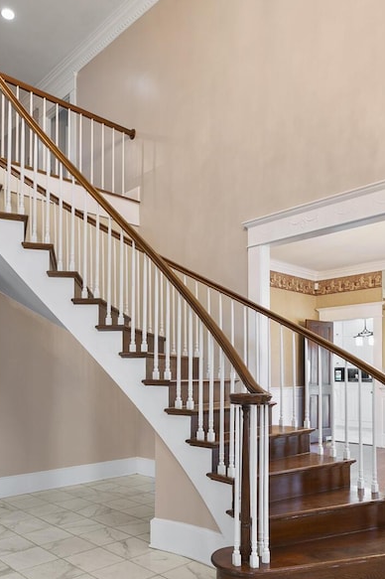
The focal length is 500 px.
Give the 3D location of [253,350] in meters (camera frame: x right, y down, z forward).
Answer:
(0.51, 0.51, 4.17)

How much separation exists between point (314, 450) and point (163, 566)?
169cm

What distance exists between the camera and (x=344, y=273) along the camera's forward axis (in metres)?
8.79

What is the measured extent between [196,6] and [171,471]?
4606 mm

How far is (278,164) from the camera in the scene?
4.41 meters

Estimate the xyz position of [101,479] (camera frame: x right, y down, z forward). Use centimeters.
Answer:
(-106, 222, 565)

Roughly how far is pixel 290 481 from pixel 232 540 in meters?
0.56

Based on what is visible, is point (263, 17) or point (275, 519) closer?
point (275, 519)

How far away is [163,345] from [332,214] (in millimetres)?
1724

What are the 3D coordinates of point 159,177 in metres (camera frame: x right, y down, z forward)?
(-0.37, -1.22, 5.68)

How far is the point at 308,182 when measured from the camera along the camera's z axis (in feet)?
13.7

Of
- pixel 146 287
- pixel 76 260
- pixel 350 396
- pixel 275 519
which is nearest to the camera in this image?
pixel 275 519

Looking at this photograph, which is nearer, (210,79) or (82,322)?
(82,322)

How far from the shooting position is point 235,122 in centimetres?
483

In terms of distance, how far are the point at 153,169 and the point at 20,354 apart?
2.51 metres

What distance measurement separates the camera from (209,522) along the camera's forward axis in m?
3.28

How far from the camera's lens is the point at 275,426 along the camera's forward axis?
4.14 m

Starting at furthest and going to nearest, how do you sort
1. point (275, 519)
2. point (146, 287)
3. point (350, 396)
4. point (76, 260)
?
1. point (350, 396)
2. point (76, 260)
3. point (146, 287)
4. point (275, 519)

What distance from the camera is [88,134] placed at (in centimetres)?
688

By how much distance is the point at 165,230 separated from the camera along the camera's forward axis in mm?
5521

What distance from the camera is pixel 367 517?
3274 millimetres

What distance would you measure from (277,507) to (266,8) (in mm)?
4173

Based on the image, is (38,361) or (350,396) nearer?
(38,361)
